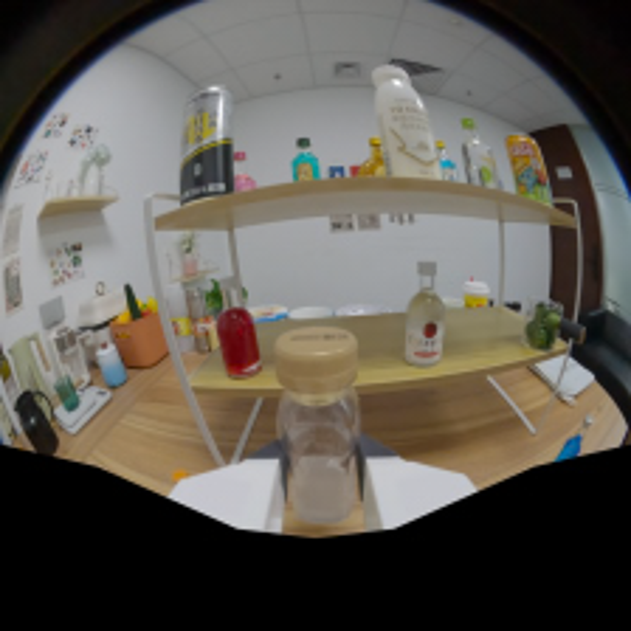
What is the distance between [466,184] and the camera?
14.7 cm

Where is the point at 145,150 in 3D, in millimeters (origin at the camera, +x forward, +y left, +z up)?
(824, 923, 903)

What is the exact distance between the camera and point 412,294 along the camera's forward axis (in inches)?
79.72

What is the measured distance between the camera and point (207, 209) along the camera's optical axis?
170 mm

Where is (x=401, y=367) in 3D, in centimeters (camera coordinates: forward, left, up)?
(22.6, -8.3, -4.9)

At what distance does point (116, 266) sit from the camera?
0.80 metres

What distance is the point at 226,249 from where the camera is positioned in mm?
2038

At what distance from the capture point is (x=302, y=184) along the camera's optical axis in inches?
6.27

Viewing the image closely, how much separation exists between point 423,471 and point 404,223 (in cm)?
207.5

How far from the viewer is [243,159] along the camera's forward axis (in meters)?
0.28

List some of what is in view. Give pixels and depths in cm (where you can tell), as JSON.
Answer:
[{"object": "two-tier wooden shelf", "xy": [370, 204]}, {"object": "desk", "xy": [156, 438], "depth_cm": 33.4}, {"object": "tan cap", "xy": [316, 361], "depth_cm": 8.6}]

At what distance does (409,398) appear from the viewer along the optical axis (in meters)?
0.41

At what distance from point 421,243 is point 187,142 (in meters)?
2.05

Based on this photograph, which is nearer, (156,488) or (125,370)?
(156,488)

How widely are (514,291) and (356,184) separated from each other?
2705mm

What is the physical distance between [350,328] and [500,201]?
25.1 cm

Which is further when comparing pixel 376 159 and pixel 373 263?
pixel 373 263

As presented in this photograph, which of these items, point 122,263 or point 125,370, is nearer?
point 125,370
